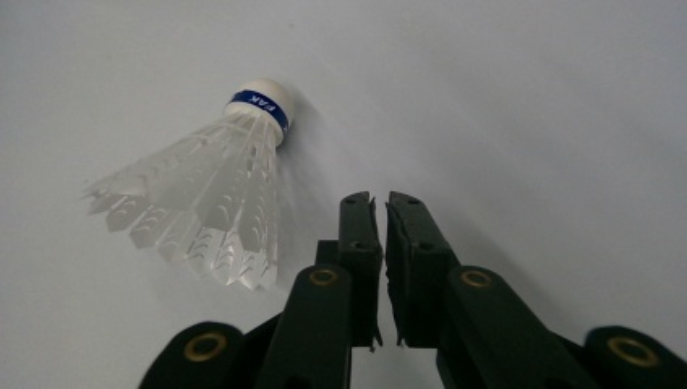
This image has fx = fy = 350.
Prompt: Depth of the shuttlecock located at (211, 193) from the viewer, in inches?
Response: 4.0 in

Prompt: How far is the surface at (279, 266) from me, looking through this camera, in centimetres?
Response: 13.7 cm

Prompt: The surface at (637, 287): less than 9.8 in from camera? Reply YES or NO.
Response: YES

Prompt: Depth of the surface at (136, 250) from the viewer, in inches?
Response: 5.9 in

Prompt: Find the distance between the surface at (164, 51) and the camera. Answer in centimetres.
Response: 18.7 cm

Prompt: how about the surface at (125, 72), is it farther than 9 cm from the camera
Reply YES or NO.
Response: YES

